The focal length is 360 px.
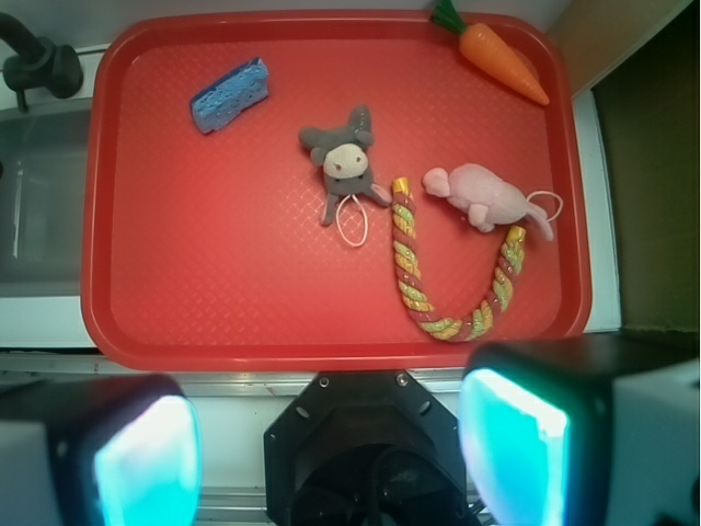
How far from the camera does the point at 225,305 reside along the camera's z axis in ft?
0.93

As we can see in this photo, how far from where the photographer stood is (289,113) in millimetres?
300

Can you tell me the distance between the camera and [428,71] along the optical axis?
30.5 centimetres

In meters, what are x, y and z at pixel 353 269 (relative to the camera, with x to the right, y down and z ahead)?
(0.016, 0.001, 0.289)

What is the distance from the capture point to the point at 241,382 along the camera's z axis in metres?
0.29

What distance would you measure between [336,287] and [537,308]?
6.47 inches

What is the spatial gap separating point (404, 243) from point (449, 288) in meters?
0.05

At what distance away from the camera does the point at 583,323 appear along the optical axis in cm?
27.6

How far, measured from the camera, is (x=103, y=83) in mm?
287

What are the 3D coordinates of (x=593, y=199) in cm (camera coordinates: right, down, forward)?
(22.9, -6.0, 30.5)

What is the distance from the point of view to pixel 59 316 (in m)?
0.29

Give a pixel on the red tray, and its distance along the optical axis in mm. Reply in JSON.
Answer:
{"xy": [220, 285], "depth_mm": 286}

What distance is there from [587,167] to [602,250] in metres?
0.07

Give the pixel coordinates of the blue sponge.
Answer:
(231, 95)

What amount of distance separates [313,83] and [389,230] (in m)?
0.14

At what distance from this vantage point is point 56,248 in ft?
0.97
